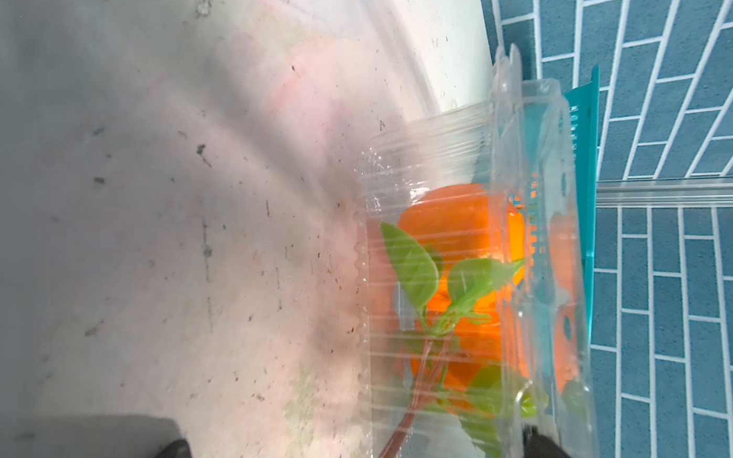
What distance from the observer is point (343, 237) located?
15.9 cm

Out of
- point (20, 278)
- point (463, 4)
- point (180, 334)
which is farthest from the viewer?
point (463, 4)

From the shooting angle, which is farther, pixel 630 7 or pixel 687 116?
pixel 687 116

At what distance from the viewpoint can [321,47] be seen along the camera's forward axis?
5.56 inches

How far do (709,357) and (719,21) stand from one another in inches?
16.89

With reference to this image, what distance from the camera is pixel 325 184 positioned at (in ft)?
0.48

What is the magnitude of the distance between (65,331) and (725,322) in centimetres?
76.4

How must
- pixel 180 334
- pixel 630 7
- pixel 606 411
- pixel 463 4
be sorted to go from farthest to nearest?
pixel 606 411, pixel 630 7, pixel 463 4, pixel 180 334

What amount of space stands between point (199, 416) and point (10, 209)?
0.07 metres

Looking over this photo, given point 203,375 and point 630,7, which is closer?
point 203,375

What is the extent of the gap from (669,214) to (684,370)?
244 millimetres

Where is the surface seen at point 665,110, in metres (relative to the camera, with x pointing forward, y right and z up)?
(0.494, 0.406, 0.150)

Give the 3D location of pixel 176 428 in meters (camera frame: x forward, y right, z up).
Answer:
(0.090, -0.050, -0.049)

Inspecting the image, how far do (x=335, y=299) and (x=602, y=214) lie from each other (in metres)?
0.69

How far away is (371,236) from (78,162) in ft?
0.37

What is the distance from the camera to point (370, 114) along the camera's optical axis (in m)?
0.18

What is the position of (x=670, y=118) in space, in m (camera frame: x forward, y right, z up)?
(0.501, 0.420, 0.143)

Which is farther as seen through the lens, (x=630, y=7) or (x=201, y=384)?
(x=630, y=7)

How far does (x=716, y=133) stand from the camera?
50.6cm

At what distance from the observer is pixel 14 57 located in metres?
0.06

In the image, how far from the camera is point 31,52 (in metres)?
0.07

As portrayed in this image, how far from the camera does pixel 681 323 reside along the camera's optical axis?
21.85 inches

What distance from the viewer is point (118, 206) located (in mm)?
78
